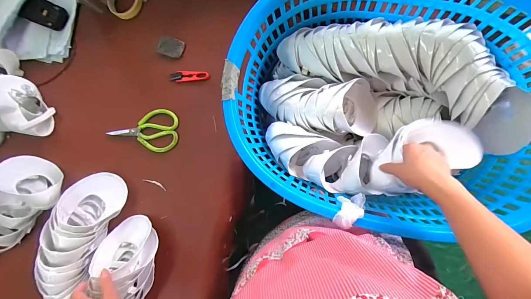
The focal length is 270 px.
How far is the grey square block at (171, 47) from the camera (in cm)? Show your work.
Opposite edges: (157, 43), (184, 51)
True size ≈ 6.7 cm
Size in pixels = √((184 - 157)² + (51 - 43)²) = 28 px
Distance = focal length × true size / size in pixels = 270 × 6.7 / 28 = 64.6 cm
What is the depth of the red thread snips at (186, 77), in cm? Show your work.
Opposite edges: (169, 77), (209, 75)
True size ≈ 9.7 cm
Size in pixels = √((209 - 169)² + (77 - 75)²) = 40 px
Distance = focal length × true size / size in pixels = 270 × 9.7 / 40 = 65.5 cm
